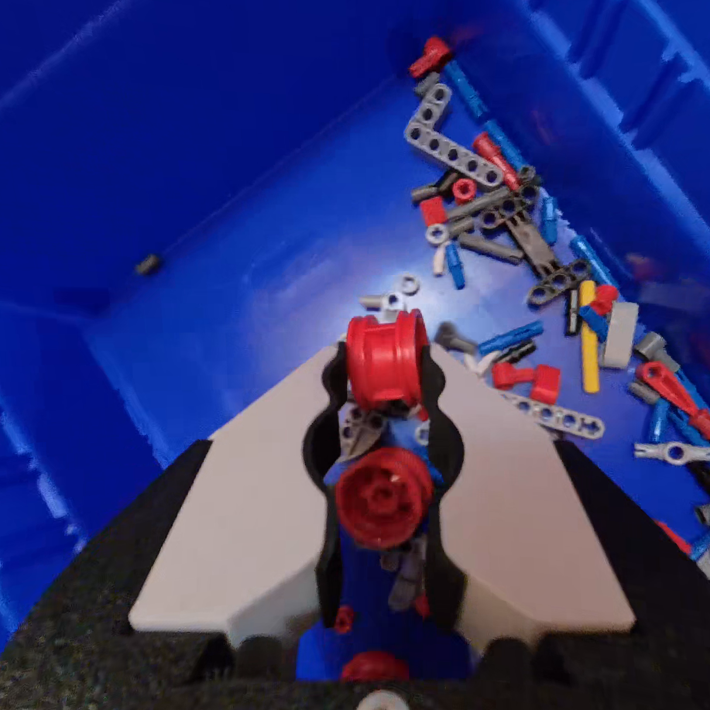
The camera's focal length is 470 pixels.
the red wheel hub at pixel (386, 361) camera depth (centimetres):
13.1
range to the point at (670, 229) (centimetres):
12.4
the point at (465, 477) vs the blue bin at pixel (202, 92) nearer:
point at (465, 477)
